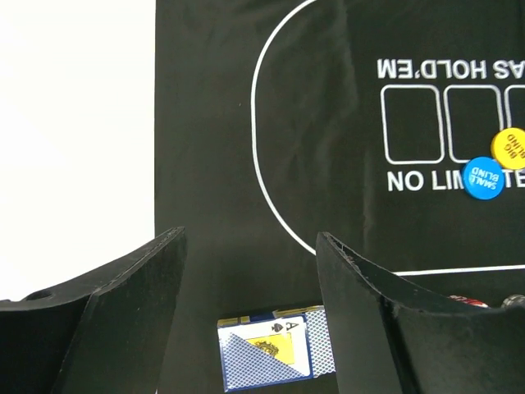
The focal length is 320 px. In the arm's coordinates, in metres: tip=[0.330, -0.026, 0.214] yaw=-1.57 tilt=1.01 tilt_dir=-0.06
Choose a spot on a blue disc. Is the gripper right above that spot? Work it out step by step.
Blue disc: pixel (484, 176)
Going straight down, the gripper lands at: (240, 239)
Error right in the image ≈ 0.285 m
Error up in the image ≈ 0.075 m
Image right, in the arm's axes = (cos(yaw), sin(yaw)) = (cos(-1.57), sin(-1.57)) = (0.001, -1.000)
Image up, in the arm's axes = (-sin(yaw), cos(yaw)) = (1.000, 0.001)
Move = error right × image right + error up × image up = 0.285 × (0.001, -1.000) + 0.075 × (1.000, 0.001) = (0.075, -0.285) m
New position = tip + move = (0.330, -0.026) + (0.075, -0.285) = (0.405, -0.311) m
Length of the move = √(0.075² + (-0.285)²) = 0.295 m
Lined up (within 0.02 m)? 0.295 ≥ 0.02, so no
